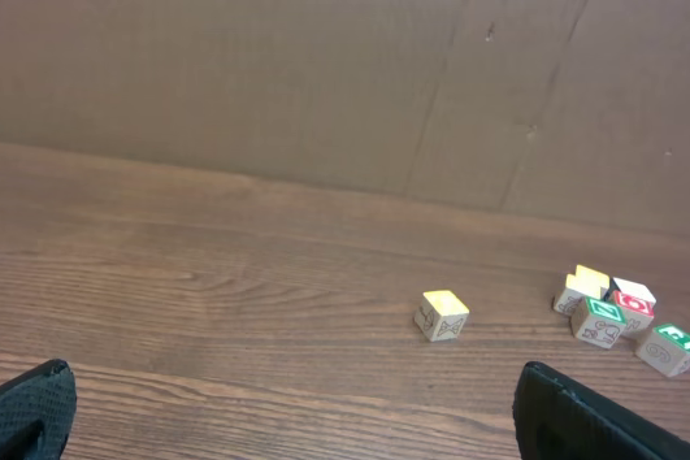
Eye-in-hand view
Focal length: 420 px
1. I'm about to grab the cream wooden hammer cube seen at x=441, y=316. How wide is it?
Probably around 0.043 m.
